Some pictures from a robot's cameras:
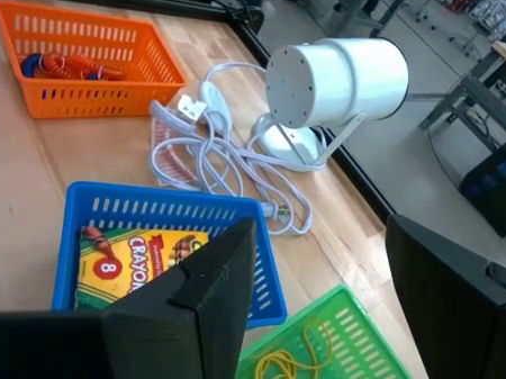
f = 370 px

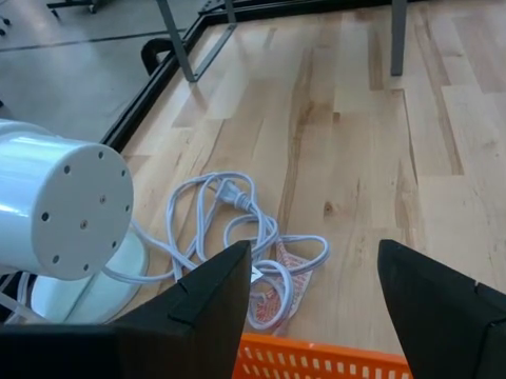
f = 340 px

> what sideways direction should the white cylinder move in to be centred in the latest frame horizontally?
right
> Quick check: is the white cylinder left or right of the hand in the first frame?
right
